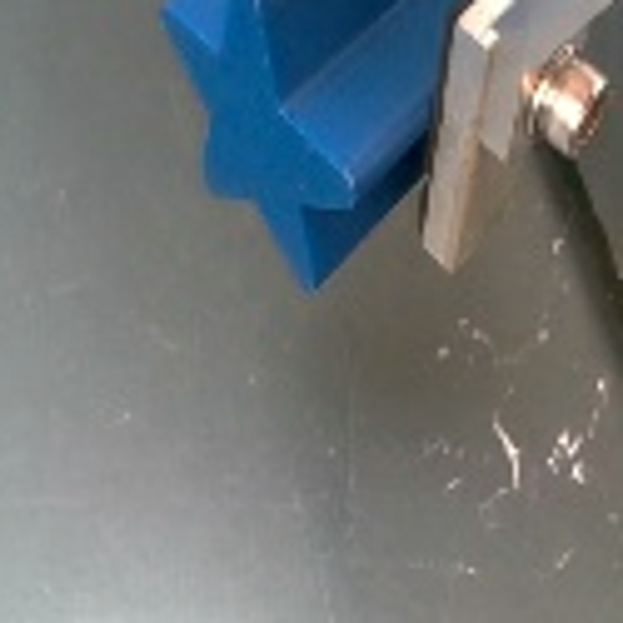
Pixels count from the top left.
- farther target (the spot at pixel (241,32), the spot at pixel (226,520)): The spot at pixel (226,520).
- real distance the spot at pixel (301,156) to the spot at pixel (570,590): 4 inches.
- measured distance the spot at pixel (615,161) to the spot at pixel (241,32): 5 inches.
